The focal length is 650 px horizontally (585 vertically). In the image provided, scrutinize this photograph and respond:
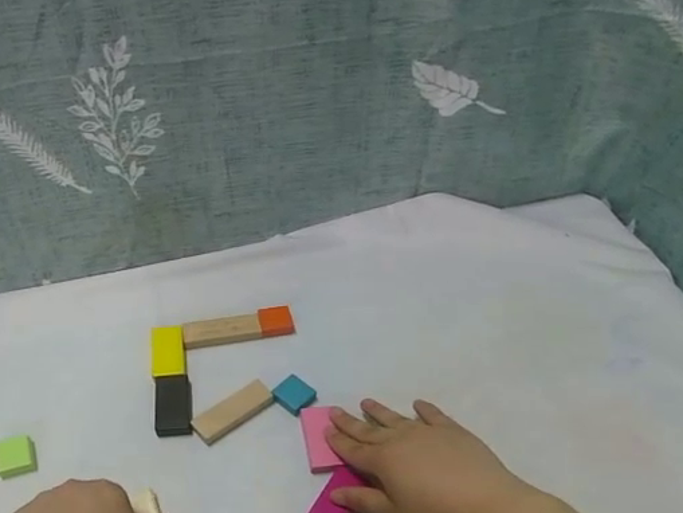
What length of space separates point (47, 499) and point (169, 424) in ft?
0.472

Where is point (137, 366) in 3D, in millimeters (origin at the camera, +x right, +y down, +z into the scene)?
(-185, 110, 566)

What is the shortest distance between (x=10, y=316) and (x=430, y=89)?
46.4cm

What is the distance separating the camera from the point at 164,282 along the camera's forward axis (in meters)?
0.645

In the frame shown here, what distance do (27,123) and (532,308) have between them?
493mm

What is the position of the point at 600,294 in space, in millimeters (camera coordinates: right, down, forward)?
(246, 44, 671)

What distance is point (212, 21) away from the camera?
1.775 ft

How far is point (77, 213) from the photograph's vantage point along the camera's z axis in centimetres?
60.6

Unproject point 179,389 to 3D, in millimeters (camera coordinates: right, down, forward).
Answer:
(-145, 131, 558)

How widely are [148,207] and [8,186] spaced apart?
0.421 feet

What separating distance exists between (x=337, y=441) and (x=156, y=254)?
0.293 metres

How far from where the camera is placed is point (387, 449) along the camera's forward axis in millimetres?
465

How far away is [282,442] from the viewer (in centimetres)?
53.8

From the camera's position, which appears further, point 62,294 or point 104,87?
point 62,294

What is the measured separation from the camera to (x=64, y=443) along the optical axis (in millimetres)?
516

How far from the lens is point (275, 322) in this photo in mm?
620

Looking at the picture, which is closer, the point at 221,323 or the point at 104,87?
the point at 104,87

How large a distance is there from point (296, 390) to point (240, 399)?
0.166 feet

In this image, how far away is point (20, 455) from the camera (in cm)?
49.6

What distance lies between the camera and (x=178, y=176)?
0.620 m
